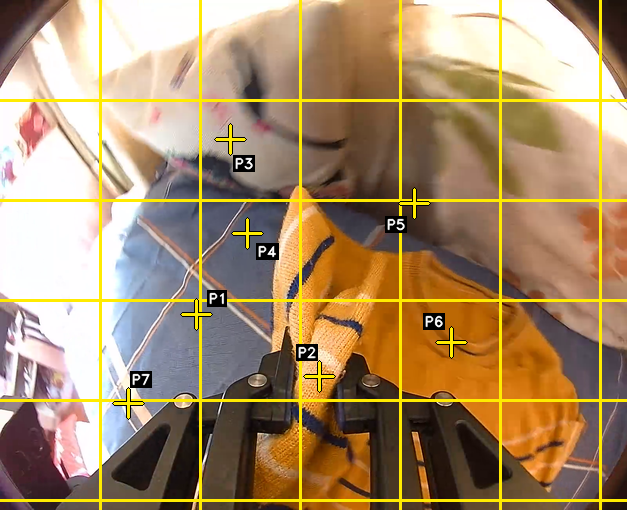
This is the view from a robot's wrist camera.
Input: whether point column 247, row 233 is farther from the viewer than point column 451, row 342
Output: Yep
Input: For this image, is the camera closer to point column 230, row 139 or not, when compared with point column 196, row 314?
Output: Yep
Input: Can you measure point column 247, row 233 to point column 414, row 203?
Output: 9.2 inches
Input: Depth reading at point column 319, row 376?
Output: 3.1 inches
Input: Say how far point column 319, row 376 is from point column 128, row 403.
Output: 14.1 inches
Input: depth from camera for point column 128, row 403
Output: 9.6 inches
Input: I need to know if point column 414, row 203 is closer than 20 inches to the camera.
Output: Yep
